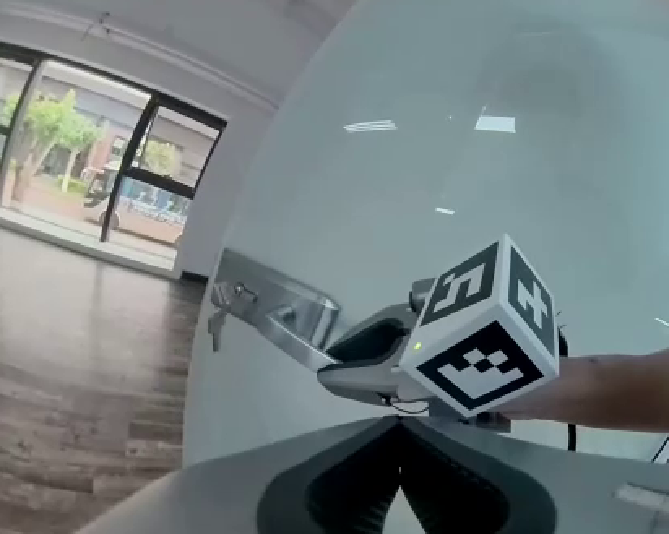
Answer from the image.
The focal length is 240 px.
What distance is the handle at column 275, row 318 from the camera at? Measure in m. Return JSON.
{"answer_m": 0.240}
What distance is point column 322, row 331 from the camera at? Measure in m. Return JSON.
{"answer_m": 0.276}
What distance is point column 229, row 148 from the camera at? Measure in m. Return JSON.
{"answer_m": 2.541}
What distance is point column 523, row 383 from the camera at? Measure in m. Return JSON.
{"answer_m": 0.090}
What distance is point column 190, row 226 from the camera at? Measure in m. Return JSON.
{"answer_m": 2.600}
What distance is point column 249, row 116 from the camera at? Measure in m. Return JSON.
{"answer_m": 2.510}
